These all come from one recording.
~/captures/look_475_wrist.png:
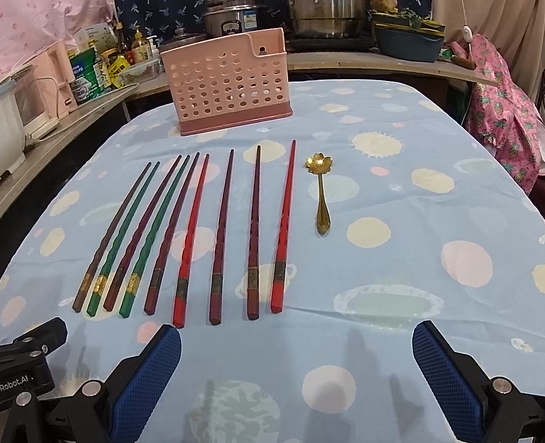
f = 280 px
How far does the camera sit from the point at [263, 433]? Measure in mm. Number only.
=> 120
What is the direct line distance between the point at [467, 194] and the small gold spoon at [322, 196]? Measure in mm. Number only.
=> 151
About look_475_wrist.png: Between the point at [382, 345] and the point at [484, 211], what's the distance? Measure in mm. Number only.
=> 176
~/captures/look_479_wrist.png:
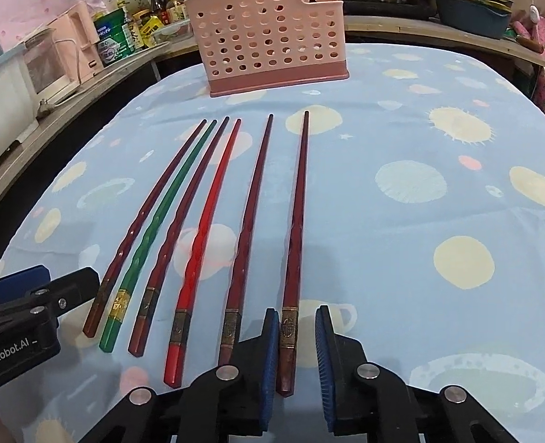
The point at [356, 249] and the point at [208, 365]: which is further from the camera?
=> point at [356, 249]
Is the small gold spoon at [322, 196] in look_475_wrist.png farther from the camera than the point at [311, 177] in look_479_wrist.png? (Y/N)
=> Y
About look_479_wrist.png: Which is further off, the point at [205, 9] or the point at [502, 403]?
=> point at [205, 9]
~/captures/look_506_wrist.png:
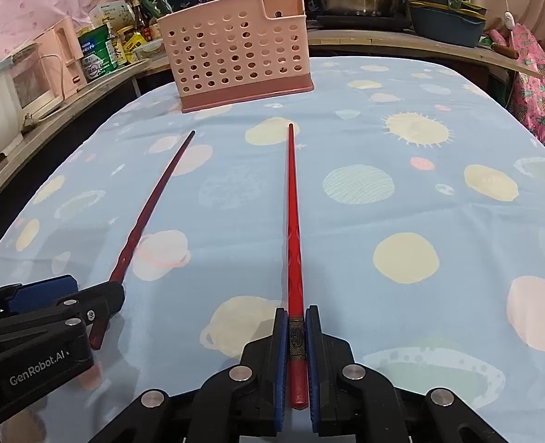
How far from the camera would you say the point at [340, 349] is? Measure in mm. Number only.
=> 84
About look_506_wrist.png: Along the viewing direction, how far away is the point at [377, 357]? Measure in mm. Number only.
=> 104
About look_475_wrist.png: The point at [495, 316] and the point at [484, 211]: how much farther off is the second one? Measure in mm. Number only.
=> 75
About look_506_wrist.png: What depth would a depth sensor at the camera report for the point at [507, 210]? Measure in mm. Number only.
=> 145
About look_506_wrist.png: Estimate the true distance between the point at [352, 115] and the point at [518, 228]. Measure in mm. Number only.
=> 191
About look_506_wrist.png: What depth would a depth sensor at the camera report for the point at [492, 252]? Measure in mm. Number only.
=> 126
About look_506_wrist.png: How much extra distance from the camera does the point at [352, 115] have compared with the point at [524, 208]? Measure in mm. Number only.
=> 125
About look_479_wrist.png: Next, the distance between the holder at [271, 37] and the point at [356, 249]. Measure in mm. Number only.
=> 283
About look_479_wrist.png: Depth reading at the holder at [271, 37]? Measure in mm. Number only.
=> 292
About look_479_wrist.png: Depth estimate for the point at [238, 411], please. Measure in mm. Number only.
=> 62
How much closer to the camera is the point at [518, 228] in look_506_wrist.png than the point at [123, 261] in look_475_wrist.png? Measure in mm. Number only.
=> 105
